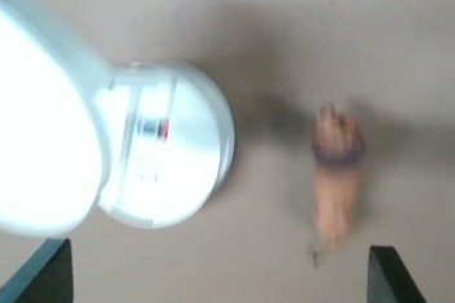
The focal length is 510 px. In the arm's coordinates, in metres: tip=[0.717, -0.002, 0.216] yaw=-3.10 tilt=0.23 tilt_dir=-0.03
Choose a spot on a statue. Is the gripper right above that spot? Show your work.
Statue: pixel (336, 176)
Where the gripper would land: (306, 146)
Offset right in the picture ≈ 0.026 m
Offset up in the picture ≈ -0.005 m
Picture right, in the arm's axes = (cos(yaw), sin(yaw)) = (cos(-3.10), sin(-3.10)) = (-0.999, -0.042)
Picture up, in the arm's axes = (-sin(yaw), cos(yaw)) = (0.042, -0.999)
Move = offset right × picture right + offset up × picture up = 0.026 × (-0.999, -0.042) + (-0.005) × (0.042, -0.999) = (-0.026, 0.004) m
Target = tip + move = (0.717, -0.002) + (-0.026, 0.004) = (0.691, 0.002) m
Distance to move = √((-0.026)² + 0.004²) = 0.026 m
Lined up (within 0.02 m)? 0.026 ≥ 0.02, so no
